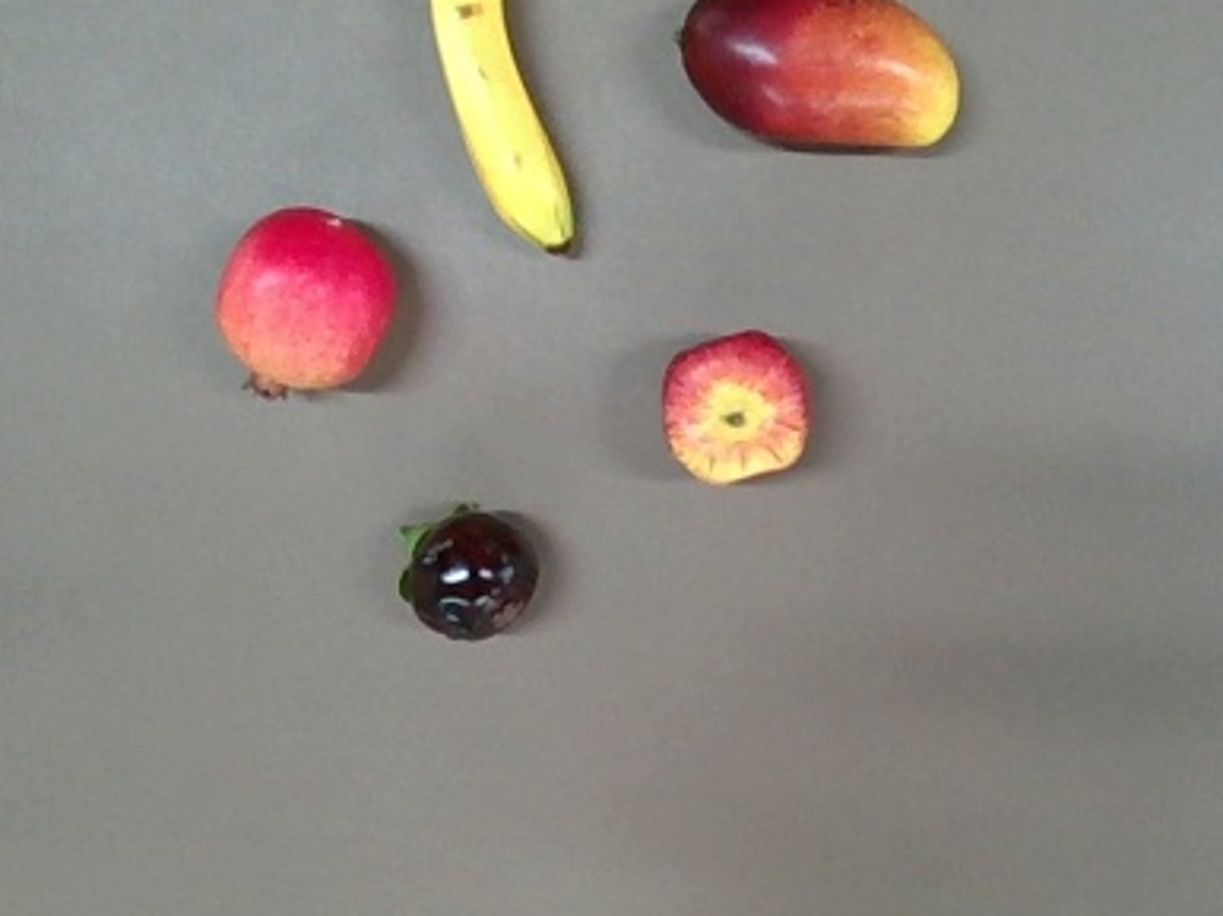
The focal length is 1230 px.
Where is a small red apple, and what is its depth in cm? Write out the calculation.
Location: (739, 404)
Opposite edges: (662, 423), (808, 394)
Span in the image = sqrt((808 - 662)**2 + (423 - 394)**2) = 149 px
Real span ~ 6.4 cm
Distance from the camera = focal length * real span / span in the image = 1230 * 6.4 / 149 = 52.8 cm
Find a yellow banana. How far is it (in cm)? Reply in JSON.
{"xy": [495, 26], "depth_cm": 52.8}
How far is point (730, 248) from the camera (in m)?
0.578
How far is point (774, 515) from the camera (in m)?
0.603
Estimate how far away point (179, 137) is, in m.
0.573
